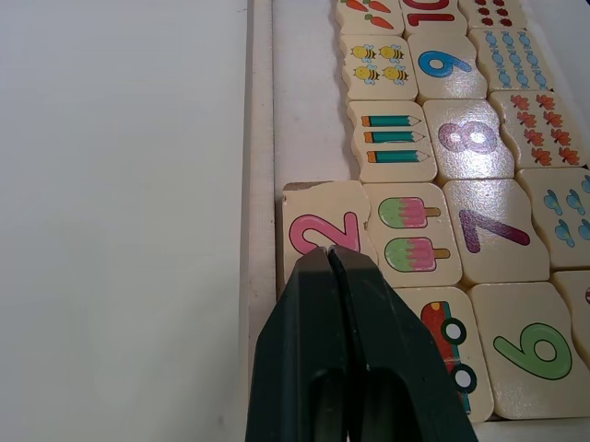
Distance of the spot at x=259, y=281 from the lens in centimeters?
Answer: 10.7
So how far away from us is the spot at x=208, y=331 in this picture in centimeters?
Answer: 10.1
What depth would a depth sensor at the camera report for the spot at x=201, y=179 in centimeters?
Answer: 12.2
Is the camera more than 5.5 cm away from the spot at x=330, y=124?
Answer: Yes
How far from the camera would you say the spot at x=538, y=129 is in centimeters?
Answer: 13.4
